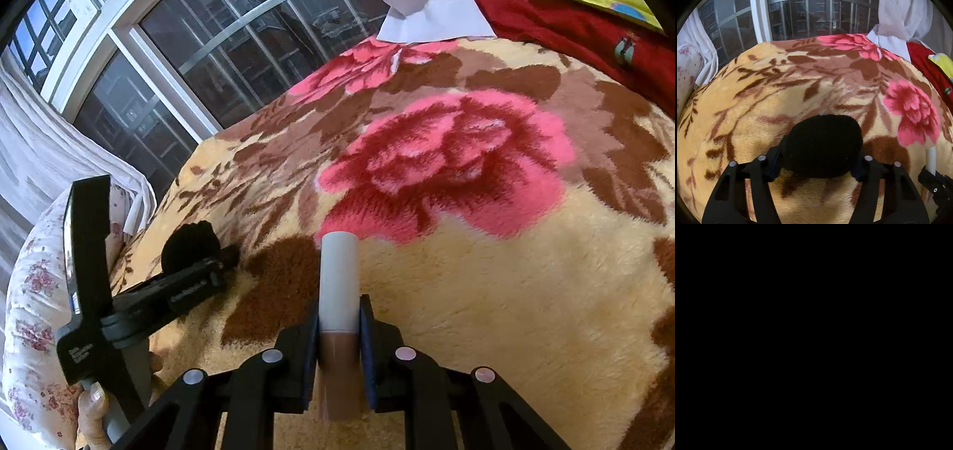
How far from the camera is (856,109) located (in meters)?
0.144

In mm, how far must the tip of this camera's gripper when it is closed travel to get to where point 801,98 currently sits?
66

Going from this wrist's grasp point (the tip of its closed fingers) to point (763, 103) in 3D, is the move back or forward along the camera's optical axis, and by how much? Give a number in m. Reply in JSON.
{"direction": "forward", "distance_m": 0.023}

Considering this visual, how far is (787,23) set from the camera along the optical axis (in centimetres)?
33.6

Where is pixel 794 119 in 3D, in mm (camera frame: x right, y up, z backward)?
(-27, -10, -134)

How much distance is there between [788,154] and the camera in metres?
0.079

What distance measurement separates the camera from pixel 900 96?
159mm

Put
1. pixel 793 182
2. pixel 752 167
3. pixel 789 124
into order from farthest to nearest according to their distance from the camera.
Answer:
pixel 789 124
pixel 793 182
pixel 752 167

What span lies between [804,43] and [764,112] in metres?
0.290

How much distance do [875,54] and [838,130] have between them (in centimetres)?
31.8

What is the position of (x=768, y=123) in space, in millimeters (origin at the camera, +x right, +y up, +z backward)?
(-63, -15, -130)

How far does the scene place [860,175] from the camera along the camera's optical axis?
0.067 meters

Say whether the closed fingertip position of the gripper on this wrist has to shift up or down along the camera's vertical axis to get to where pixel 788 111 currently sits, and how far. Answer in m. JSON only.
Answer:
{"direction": "up", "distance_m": 0.036}

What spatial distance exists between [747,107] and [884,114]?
0.705ft

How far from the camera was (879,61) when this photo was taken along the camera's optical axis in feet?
0.798

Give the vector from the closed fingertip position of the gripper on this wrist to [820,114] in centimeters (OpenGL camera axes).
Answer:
(0.6, 3.2, -0.9)

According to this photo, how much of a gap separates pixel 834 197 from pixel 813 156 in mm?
59

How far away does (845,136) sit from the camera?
0.079m

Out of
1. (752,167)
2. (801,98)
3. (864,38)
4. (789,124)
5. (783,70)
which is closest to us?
(752,167)

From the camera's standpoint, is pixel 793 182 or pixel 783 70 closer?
pixel 793 182

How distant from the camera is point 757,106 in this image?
0.149 m

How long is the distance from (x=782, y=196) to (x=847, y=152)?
0.269ft

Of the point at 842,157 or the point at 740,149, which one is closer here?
the point at 842,157

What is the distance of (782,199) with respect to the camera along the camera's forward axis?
0.257 feet

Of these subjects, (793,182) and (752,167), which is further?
(793,182)

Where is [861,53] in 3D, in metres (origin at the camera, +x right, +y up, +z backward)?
(0.137, 0.175, -0.261)

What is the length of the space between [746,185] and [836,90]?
0.628 feet
